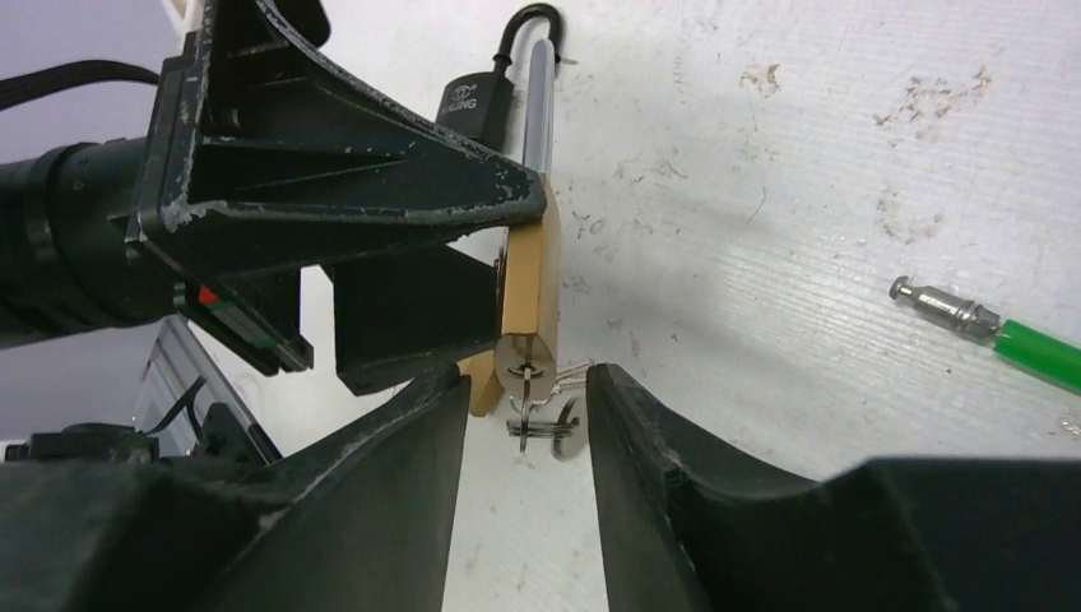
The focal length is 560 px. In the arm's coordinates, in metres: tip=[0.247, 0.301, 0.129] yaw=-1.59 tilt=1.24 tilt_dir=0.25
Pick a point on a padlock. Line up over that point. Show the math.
Padlock: pixel (529, 287)
Spot straight below the gripper: (525, 372)
Gap right in the picture ≈ 0.015 m
Gap up in the picture ≈ 0.018 m
Picture right, in the arm's axes = (cos(yaw), sin(yaw)) = (cos(-1.59), sin(-1.59)) = (-0.019, -1.000)
Picture up, in the arm's axes = (-sin(yaw), cos(yaw)) = (1.000, -0.019)
Move = gap right × picture right + gap up × picture up = 0.015 × (-0.019, -1.000) + 0.018 × (1.000, -0.019) = (0.018, -0.015) m
New position = tip + move = (0.247, 0.301) + (0.018, -0.015) = (0.265, 0.286) m
Length of the move = √(0.018² + (-0.015)²) = 0.023 m
Lined up to begin with (within 0.02 m)? 0.023 ≥ 0.02, so no
